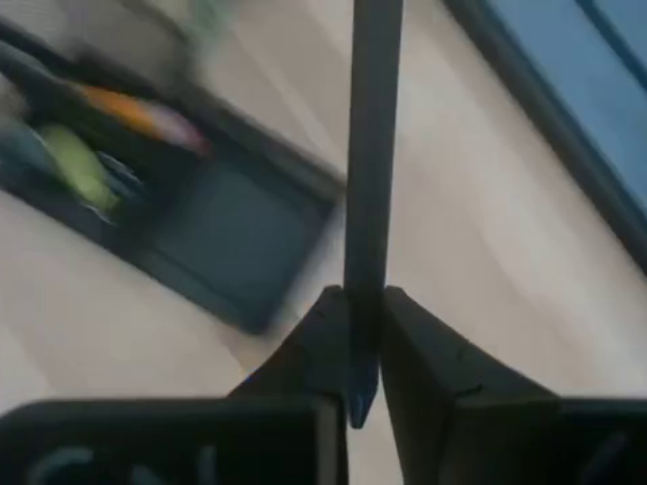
Please compare the black pen at pixel (x=374, y=135) and the organizer at pixel (x=163, y=175) and say which is nearer to the camera.
=> the black pen
How much distance separates the camera from the spot at (x=107, y=31)?
=> 29.3cm
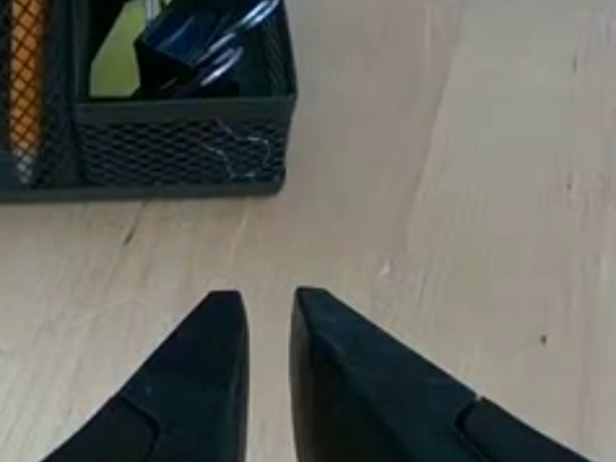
Please compare the spot at (x=510, y=450) and the spot at (x=505, y=362) and say which is nearer to the camera.
=> the spot at (x=510, y=450)
How much distance separates the camera from the spot at (x=440, y=437)?
=> 7.1cm
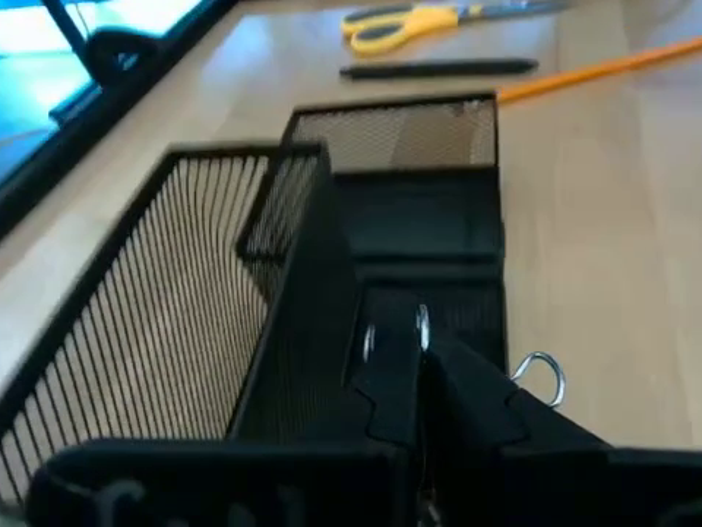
Please compare the spot at (x=215, y=100) and the spot at (x=225, y=54) and say which is nearer to the camera.
=> the spot at (x=215, y=100)
How much distance separates the camera from the spot at (x=502, y=308)?
=> 19.9cm
